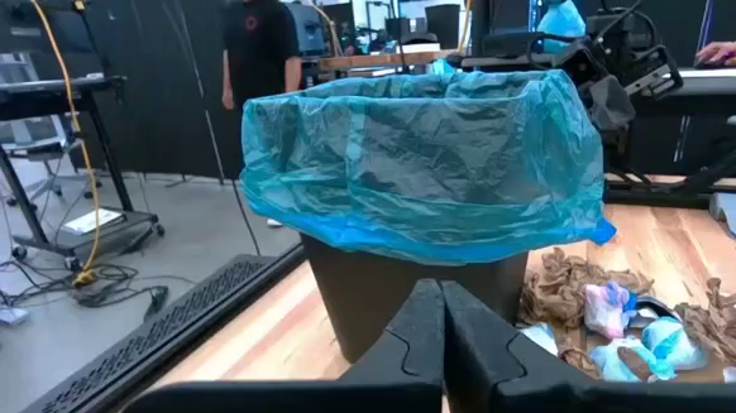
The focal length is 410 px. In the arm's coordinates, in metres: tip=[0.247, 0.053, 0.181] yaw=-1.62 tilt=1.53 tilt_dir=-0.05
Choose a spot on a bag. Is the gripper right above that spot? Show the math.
Bag: at (419, 158)
Where the gripper would land: below the image
Error right in the image ≈ -0.004 m
Error up in the image ≈ 0.116 m
Image right, in the arm's axes = (cos(yaw), sin(yaw)) = (cos(-1.62), sin(-1.62)) = (-0.049, -0.999)
Image up, in the arm's axes = (-sin(yaw), cos(yaw)) = (0.999, -0.049)
Move = error right × image right + error up × image up = -0.004 × (-0.049, -0.999) + 0.116 × (0.999, -0.049) = (0.116, -0.002) m
Goal = tip + move = (0.247, 0.053) + (0.116, -0.002) = (0.363, 0.051) m
Length of the move = √(0.116² + (-0.002)²) = 0.116 m
Lined up (within 0.02 m)? 0.116 ≥ 0.02, so no
